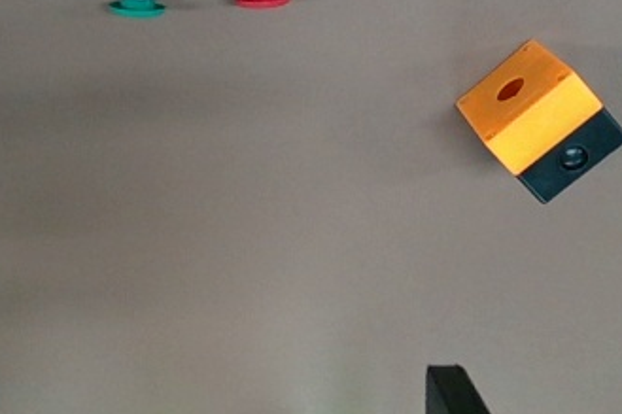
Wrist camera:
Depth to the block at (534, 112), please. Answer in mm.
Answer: 466 millimetres.
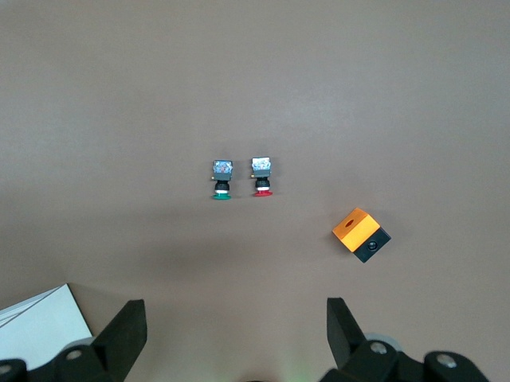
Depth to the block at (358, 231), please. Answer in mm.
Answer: 573 millimetres.
